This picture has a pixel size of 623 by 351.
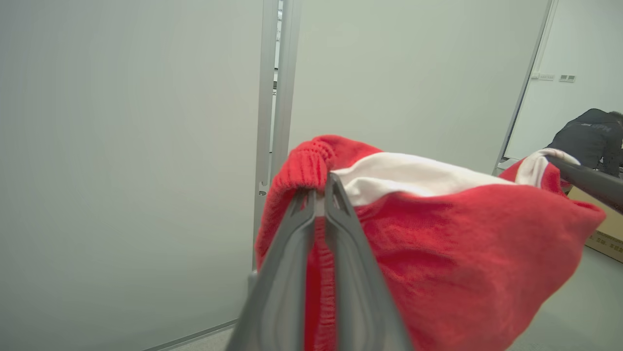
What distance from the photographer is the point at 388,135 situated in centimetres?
73.5

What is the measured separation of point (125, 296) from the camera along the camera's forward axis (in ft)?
1.686

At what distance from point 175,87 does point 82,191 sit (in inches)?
10.17

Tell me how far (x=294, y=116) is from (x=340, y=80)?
0.154 meters

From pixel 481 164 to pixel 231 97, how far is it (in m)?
1.095

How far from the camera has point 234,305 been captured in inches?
26.26

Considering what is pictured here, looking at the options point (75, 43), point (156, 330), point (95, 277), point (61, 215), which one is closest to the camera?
point (75, 43)

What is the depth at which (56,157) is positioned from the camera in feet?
1.276

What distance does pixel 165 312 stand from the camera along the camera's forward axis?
57.2 cm

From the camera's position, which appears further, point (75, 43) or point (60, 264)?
point (60, 264)

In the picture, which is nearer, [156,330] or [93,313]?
[93,313]

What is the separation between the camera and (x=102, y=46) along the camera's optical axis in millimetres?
379

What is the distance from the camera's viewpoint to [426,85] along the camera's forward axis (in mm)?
747

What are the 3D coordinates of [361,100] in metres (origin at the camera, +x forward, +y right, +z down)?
(0.652, 0.136, -0.186)

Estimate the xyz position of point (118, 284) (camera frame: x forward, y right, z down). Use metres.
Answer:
(0.500, -0.422, 0.255)

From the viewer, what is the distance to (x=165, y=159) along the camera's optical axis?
475 millimetres

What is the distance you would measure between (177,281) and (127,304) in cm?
11.4
